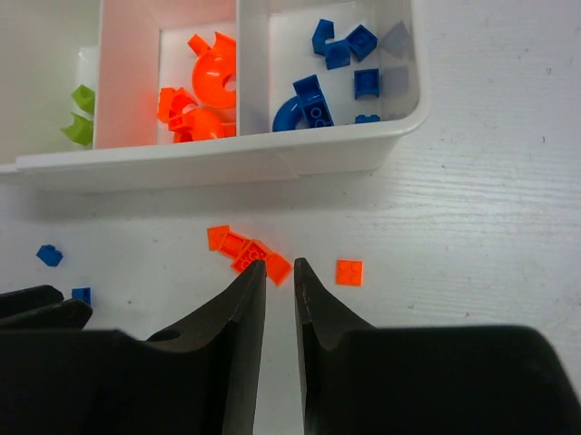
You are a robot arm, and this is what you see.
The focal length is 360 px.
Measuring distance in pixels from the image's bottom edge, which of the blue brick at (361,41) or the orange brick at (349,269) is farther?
the blue brick
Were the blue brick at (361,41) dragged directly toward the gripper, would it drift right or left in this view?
left
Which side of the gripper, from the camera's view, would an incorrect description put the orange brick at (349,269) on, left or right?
left
